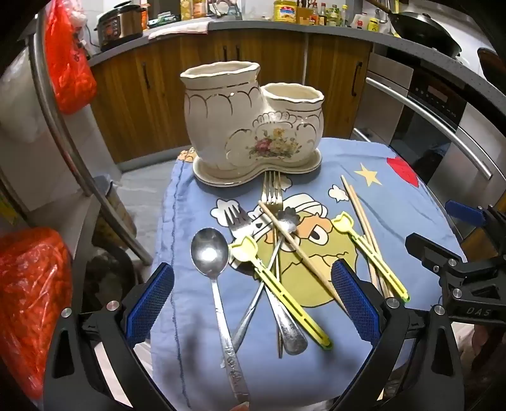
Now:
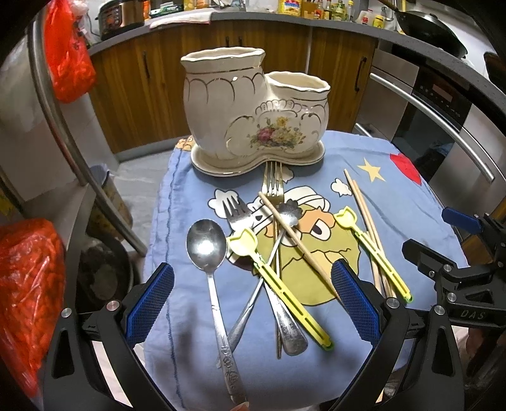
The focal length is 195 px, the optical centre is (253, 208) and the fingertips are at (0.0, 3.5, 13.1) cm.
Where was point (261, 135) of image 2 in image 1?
[259, 146]
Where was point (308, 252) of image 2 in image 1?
[306, 257]
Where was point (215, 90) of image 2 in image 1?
[214, 105]
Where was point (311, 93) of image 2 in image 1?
[306, 104]
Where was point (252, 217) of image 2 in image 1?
[253, 225]
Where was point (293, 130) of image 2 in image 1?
[289, 140]
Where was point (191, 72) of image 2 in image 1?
[191, 88]
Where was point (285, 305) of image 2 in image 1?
[285, 307]
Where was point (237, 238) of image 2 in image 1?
[238, 245]
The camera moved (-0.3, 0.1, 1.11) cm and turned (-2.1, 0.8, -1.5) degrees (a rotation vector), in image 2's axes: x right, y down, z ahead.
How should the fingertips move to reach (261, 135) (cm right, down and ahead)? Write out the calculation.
In image 1: (259, 146)
Lens distortion: small
Without the rotation = (259, 146) rotated by (2.1, -0.8, 1.5) degrees = (258, 138)
Parallax in x = 258 - 261 = -3 px, too small to triangulate
Depth by eye ≈ 20.4 cm
Right of the camera ≈ 0.9 cm
Down from the camera ≈ -8.1 cm
Offset = (right, down, depth) - fingertips = (0.9, -8.1, 20.4) - (0.0, 3.5, 13.1) = (0.9, -11.6, 7.3) cm
If I closed now, would that point be between the fingertips? no
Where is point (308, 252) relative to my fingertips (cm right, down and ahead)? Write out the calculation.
In image 1: (306, 257)
Lens distortion: small
Without the rotation = (306, 257) rotated by (2.1, -0.8, 1.5) degrees = (301, 251)
Parallax in x = 301 - 308 = -7 px, too small to triangulate
Depth by eye ≈ 17.8 cm
Right of the camera ≈ 5.2 cm
Down from the camera ≈ 4.2 cm
Offset = (right, down, depth) - fingertips = (5.2, 4.2, 17.8) - (0.0, 3.5, 13.1) = (5.2, 0.7, 4.7) cm
If I closed now, would that point be between the fingertips? no
